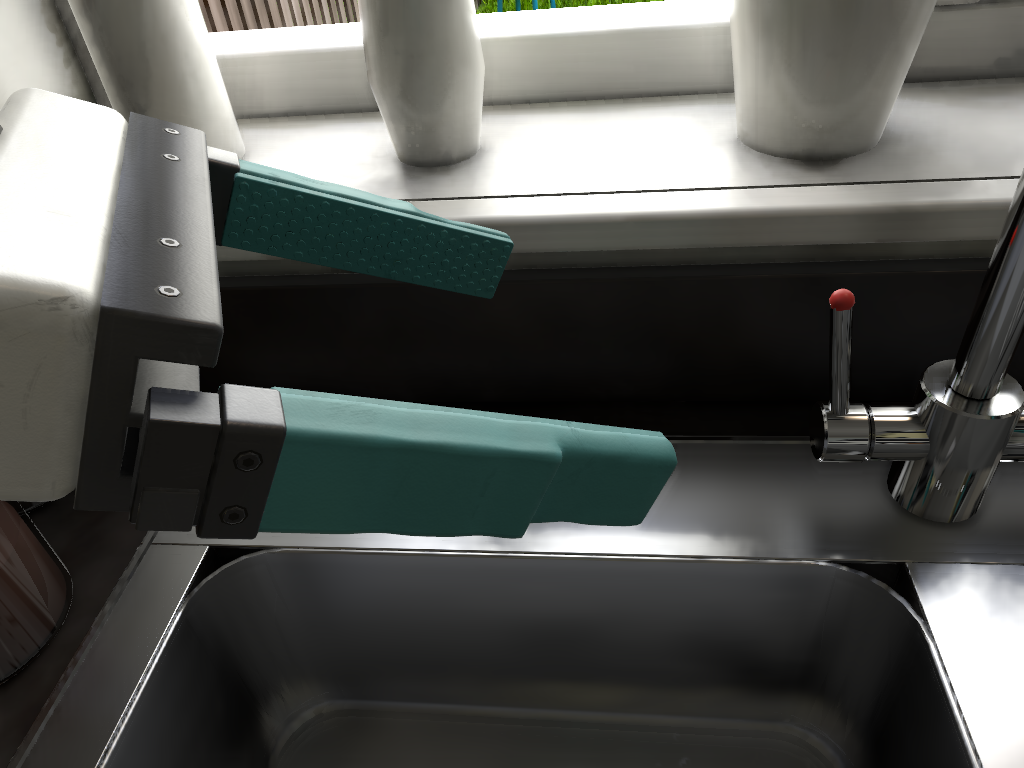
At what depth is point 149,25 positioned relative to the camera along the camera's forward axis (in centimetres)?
42.9

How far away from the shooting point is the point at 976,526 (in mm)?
393

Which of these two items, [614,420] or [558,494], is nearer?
[558,494]

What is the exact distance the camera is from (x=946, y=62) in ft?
1.641

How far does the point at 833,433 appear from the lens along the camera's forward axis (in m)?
0.378

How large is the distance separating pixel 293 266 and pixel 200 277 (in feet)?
1.117

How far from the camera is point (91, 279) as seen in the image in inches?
5.20

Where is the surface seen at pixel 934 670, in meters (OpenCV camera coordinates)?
(0.190, 0.129, 0.339)

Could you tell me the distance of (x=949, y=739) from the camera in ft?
1.064

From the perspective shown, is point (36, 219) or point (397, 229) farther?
point (397, 229)

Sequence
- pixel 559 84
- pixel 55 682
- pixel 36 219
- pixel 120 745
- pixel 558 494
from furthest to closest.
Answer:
1. pixel 559 84
2. pixel 55 682
3. pixel 120 745
4. pixel 558 494
5. pixel 36 219

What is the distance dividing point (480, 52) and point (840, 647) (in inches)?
15.63

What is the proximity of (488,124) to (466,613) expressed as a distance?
1.060 ft

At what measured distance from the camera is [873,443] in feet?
1.239

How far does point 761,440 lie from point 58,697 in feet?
1.301

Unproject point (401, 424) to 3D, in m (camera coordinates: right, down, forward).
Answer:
(-0.022, 0.008, 0.149)

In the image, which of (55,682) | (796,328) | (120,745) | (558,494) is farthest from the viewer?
(796,328)

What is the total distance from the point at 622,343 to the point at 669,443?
285 millimetres

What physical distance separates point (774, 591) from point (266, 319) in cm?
34.4

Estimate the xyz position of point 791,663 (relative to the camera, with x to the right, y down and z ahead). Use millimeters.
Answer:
(164, 164, 441)

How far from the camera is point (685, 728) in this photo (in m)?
0.489

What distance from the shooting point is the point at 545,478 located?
0.164 m

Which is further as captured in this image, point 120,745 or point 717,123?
point 717,123
